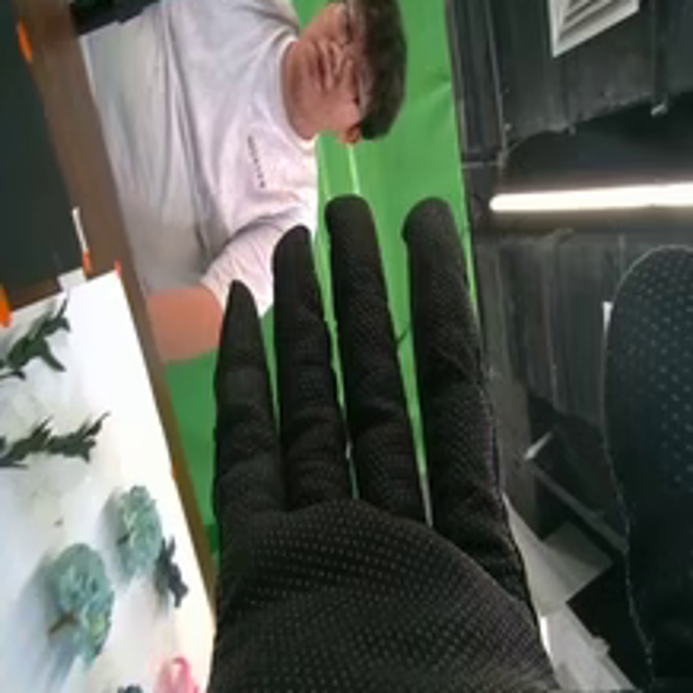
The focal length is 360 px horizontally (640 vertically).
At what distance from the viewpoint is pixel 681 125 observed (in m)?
1.618

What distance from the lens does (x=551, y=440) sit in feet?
9.723

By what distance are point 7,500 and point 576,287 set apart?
266.1cm

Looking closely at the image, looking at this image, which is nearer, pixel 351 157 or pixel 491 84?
pixel 351 157

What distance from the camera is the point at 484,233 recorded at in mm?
2907

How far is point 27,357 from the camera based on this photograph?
0.805ft

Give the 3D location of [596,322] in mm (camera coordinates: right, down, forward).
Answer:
(1557, -84, 2192)

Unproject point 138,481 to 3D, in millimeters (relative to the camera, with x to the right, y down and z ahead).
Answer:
(-210, 77, 365)

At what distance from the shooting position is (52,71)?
0.369 m

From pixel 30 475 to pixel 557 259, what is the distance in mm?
2678

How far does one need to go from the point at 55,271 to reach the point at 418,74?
57.06 inches

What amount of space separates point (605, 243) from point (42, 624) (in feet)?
8.236

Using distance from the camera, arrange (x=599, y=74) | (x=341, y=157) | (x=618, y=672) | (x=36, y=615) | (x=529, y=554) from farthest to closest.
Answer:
(x=529, y=554) → (x=618, y=672) → (x=599, y=74) → (x=341, y=157) → (x=36, y=615)

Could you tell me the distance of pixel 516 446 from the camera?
329.1 centimetres

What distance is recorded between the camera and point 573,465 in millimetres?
2836

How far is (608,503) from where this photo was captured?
261.5 cm

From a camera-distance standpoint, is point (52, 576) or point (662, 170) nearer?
point (52, 576)

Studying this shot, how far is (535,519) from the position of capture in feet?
10.954

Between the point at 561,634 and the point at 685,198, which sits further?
the point at 561,634

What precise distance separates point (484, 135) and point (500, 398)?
136.8 cm

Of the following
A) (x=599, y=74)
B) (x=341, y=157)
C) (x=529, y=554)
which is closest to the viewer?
(x=341, y=157)

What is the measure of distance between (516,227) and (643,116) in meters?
0.915

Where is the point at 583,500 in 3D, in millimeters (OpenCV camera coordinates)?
(1902, 697, 2826)
